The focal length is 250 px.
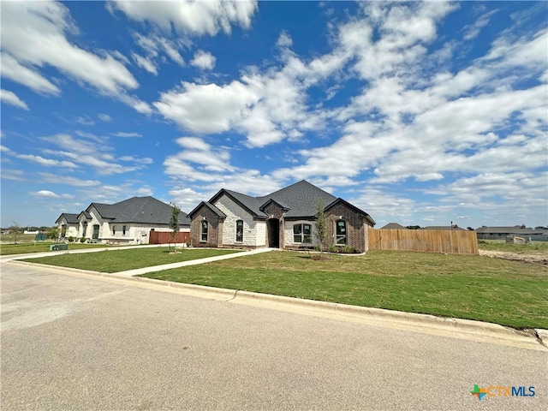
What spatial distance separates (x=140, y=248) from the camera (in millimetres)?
24188

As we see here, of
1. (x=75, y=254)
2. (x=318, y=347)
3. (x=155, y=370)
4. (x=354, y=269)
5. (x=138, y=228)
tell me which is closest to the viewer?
(x=155, y=370)

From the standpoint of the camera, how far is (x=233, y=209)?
2512 centimetres

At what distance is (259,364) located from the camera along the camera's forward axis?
3588 millimetres

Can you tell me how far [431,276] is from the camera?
10.2 meters

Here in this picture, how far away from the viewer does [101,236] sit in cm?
3494

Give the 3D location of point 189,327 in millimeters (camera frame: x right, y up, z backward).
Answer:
(-1687, -2441, -4934)

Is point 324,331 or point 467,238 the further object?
point 467,238

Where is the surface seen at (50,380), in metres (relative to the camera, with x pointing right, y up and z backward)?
(-2.93, -2.30, -3.23)

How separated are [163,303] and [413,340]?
19.4ft

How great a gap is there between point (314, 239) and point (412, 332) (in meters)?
18.1

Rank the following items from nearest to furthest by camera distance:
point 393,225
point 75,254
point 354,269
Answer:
1. point 354,269
2. point 75,254
3. point 393,225

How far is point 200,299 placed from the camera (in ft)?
23.1

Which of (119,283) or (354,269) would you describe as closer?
(119,283)

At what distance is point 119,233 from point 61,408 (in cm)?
3669

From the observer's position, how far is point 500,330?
4.77 meters

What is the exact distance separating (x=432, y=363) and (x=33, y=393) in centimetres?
532

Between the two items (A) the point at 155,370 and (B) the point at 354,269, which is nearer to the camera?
(A) the point at 155,370

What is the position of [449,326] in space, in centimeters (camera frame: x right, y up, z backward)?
(360, -248, -504)

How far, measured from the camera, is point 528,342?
4.42m

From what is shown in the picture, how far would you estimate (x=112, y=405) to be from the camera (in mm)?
2779

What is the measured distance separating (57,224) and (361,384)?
58.6m

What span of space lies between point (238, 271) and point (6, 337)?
23.7 ft
